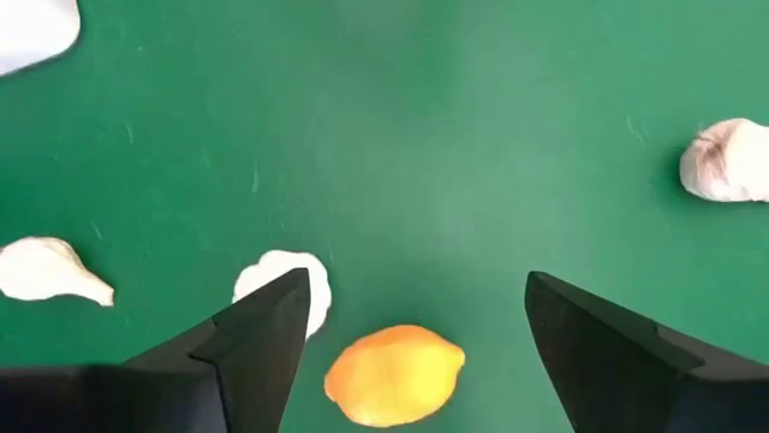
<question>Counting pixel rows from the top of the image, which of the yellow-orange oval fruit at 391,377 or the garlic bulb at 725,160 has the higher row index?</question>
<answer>The yellow-orange oval fruit</answer>
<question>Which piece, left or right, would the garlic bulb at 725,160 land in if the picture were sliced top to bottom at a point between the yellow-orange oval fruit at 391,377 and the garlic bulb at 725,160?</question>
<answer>Right</answer>
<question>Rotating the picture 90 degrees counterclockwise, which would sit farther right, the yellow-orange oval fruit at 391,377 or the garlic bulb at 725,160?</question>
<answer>The yellow-orange oval fruit</answer>
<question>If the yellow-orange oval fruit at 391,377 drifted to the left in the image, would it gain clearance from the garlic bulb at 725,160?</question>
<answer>Yes</answer>
